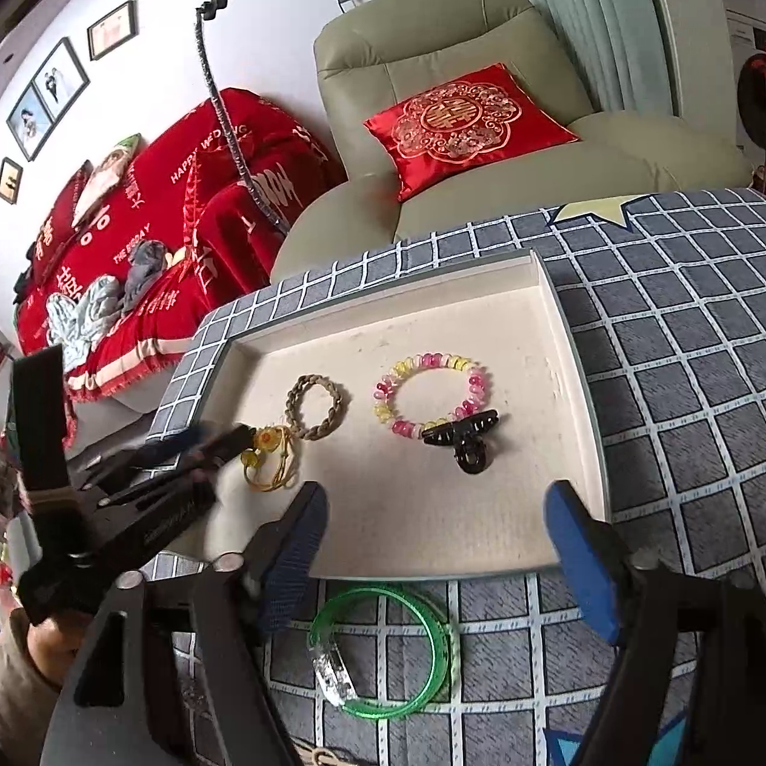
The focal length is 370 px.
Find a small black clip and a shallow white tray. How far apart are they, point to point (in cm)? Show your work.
Small black clip: at (463, 433), depth: about 20.0 cm
Shallow white tray: at (406, 512), depth: about 19.8 cm
Difference in the image plane: about 5.4 cm
Depth difference = 20.0 - 19.8 = 0.2 cm
Distance = sqrt(difference in the image plane^2 + depth difference^2) = sqrt(5.4^2 + 0.2^2) = 5.4 cm
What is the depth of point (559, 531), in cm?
10.2
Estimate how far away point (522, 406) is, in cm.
21.5
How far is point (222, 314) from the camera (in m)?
0.434
